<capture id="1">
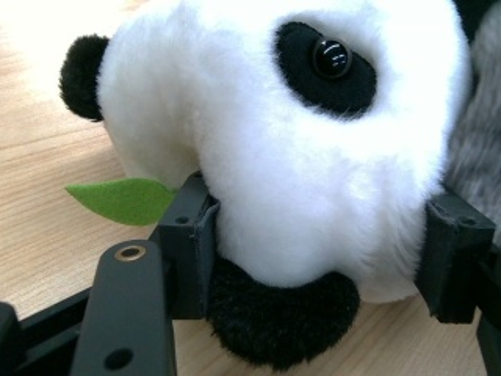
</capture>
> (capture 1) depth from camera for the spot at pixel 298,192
0.070 meters.
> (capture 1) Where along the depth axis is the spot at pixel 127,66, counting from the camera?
0.089 meters.
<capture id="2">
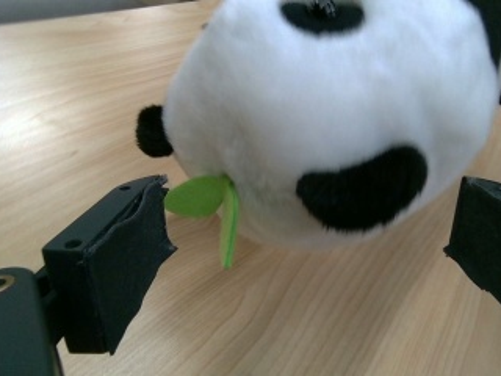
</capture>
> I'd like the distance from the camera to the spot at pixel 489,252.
0.081 meters.
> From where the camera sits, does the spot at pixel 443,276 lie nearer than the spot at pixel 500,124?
Yep.
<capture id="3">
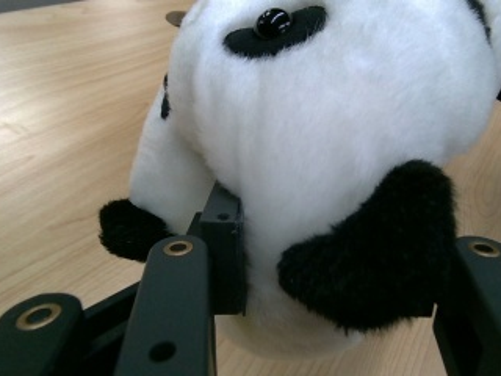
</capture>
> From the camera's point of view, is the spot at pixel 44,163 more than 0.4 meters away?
Nope.
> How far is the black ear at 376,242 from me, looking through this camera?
0.080 meters.
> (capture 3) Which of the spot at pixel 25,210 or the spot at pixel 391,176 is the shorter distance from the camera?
The spot at pixel 391,176.
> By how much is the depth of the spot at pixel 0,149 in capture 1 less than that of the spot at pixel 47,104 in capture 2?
0.115 meters.
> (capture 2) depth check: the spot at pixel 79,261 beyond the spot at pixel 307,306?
Nope.
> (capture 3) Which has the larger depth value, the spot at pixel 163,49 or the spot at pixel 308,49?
The spot at pixel 163,49.
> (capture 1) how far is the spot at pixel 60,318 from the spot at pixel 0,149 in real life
0.124 meters.
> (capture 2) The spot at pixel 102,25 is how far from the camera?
0.374 meters.
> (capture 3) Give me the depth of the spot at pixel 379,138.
0.082 meters.
